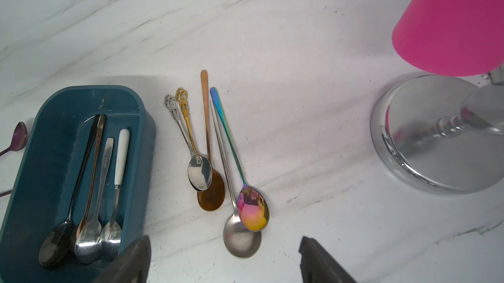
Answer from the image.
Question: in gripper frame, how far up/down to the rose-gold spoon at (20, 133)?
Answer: The up/down offset of the rose-gold spoon at (20, 133) from the tool axis, in gripper coordinates, is 0.066 m down.

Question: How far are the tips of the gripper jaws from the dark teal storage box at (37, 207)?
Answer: I estimate 0.321 m.

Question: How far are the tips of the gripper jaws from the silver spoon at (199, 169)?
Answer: I estimate 0.185 m.

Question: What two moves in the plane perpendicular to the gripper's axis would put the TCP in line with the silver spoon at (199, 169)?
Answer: In the gripper's frame, pointing the fingers straight at the silver spoon at (199, 169) calls for a shift of 0.036 m left and 0.075 m down.

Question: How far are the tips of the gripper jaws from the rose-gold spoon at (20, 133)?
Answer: I estimate 0.446 m.

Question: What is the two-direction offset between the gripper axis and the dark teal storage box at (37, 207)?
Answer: The gripper should go 0.262 m left and 0.120 m down.

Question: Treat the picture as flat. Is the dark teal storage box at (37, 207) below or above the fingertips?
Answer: The dark teal storage box at (37, 207) appears above the fingertips in the picture.

